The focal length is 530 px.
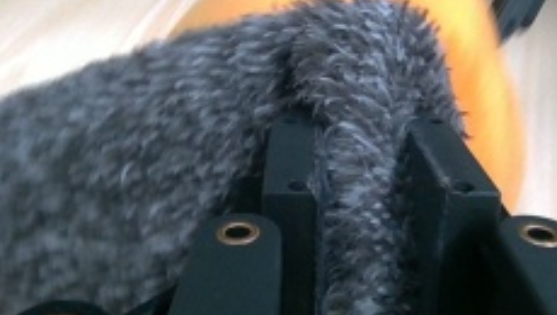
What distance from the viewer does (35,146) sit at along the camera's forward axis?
9.6 cm

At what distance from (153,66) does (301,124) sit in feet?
0.095

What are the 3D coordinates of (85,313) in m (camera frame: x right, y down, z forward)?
(-0.022, 0.018, 0.063)

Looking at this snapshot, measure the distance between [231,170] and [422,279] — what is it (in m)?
0.037

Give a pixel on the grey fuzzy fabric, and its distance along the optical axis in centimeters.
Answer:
[197, 124], 9.3 centimeters

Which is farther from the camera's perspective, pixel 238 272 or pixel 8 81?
pixel 8 81

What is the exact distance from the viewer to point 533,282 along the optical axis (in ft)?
0.200

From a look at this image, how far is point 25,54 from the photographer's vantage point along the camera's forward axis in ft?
0.753

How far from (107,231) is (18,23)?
0.601 feet

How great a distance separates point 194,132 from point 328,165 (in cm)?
2.4

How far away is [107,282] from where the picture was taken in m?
0.096

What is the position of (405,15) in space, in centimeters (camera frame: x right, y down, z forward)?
(2.5, -2.7, 9.8)

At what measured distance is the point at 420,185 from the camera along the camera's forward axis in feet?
0.276

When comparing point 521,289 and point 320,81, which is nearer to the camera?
point 521,289

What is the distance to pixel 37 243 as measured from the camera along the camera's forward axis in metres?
0.097

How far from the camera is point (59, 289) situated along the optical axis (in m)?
0.097

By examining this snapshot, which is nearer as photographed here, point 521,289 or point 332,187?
point 521,289

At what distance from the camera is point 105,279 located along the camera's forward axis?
0.314 feet
